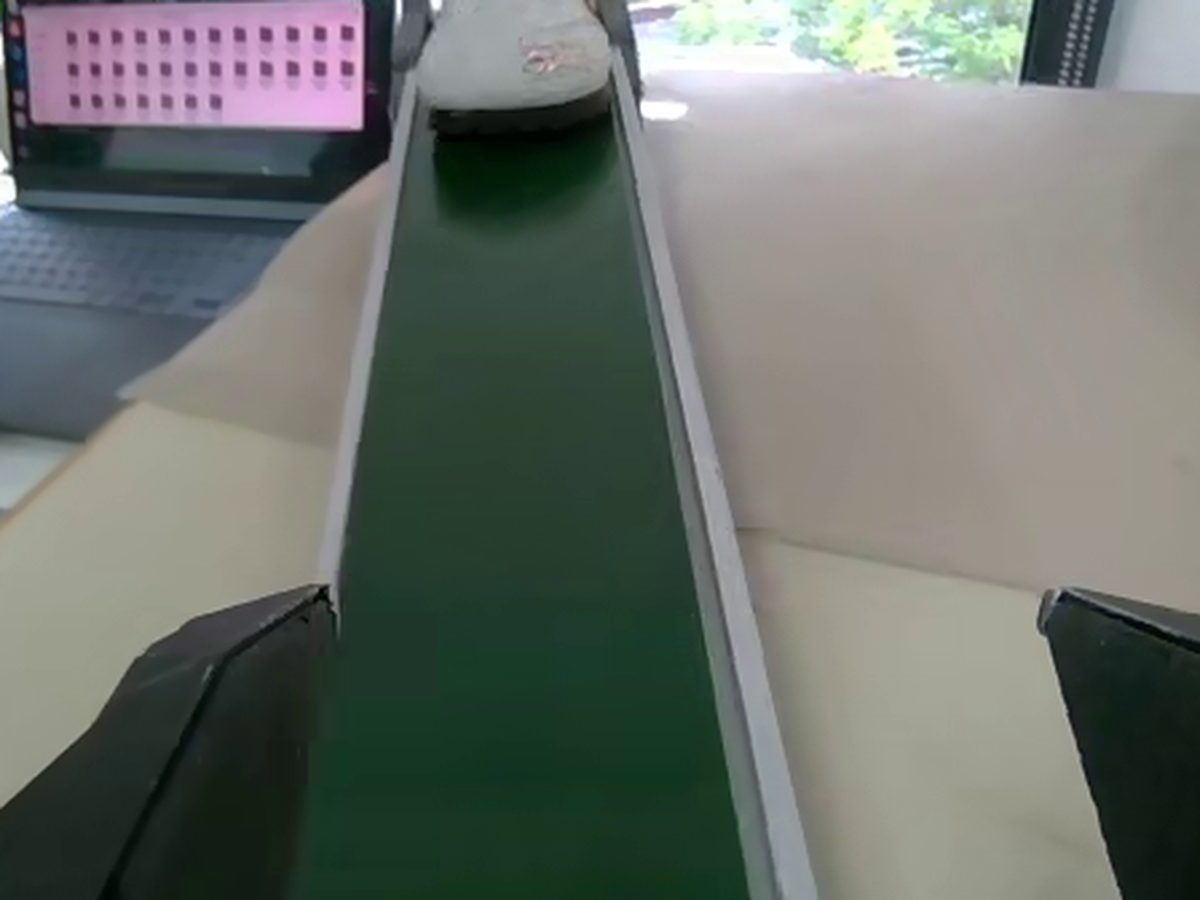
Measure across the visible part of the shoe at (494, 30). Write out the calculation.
Real size ≈ 6.7 cm
Edge pixels: (432, 30), (604, 30)
Size in pixels = 604 - 432 = 172 px
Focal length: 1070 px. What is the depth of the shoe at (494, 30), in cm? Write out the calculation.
Distance from the camera = focal length · real size / size in pixels = 1070 · 6.7 / 172 = 41.7 cm
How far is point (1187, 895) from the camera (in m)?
0.079
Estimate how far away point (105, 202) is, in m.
0.769
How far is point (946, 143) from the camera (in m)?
0.498
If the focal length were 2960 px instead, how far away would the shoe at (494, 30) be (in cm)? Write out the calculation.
Distance from the camera = focal length · real size / size in pixels = 2960 · 6.7 / 172 = 115.3 cm
